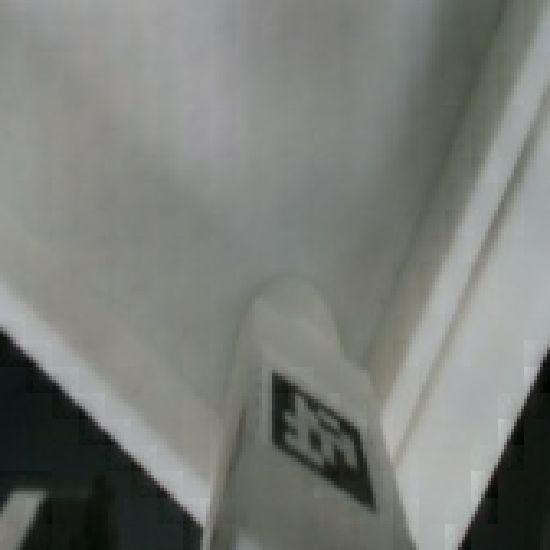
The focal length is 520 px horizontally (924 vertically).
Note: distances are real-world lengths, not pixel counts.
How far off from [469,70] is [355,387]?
0.06m

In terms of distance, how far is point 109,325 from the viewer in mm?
152

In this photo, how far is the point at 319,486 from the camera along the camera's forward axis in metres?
0.09

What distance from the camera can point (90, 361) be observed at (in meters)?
0.14

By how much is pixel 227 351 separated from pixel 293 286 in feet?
0.08

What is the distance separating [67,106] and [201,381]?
59 mm

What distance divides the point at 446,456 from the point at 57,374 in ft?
0.33

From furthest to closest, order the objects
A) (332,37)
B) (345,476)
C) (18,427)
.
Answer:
1. (18,427)
2. (332,37)
3. (345,476)

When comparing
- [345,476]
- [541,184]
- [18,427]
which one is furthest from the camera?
[18,427]

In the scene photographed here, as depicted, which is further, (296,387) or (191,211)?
(191,211)

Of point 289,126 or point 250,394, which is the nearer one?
point 250,394

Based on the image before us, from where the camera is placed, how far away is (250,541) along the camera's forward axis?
0.224ft

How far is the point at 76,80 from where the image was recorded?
5.80 inches

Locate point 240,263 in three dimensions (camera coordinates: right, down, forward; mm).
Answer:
(-10, -2, 154)

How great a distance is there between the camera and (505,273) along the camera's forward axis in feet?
0.41

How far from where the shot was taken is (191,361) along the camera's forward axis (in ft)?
0.52

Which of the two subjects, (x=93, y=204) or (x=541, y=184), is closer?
(x=541, y=184)

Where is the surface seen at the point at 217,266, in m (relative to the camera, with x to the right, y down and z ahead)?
(-0.017, -0.001, 0.155)

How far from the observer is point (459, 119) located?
14.6 cm

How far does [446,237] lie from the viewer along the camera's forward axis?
0.13m

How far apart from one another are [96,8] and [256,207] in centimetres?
5.4

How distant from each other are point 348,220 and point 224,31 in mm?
47

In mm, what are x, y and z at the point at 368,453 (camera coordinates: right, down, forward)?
(19, 20, 105)
